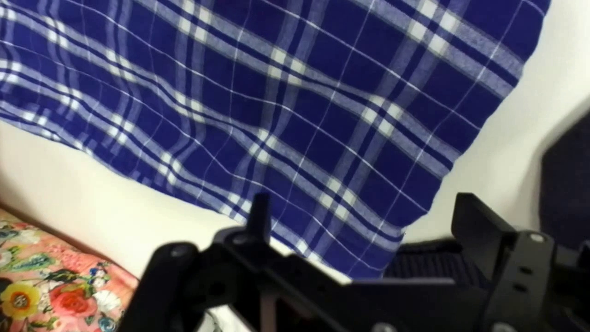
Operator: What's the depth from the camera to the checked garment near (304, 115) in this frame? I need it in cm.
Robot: Approximately 25.0 cm.
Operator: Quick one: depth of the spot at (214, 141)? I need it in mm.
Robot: Close to 282 mm.
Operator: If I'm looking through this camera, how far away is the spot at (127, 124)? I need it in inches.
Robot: It's about 12.6 in away.
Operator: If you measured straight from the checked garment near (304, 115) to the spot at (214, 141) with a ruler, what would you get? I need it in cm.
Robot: Estimated: 8.3 cm.
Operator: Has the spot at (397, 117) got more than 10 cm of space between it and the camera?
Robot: yes
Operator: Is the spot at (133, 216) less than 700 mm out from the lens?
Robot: yes
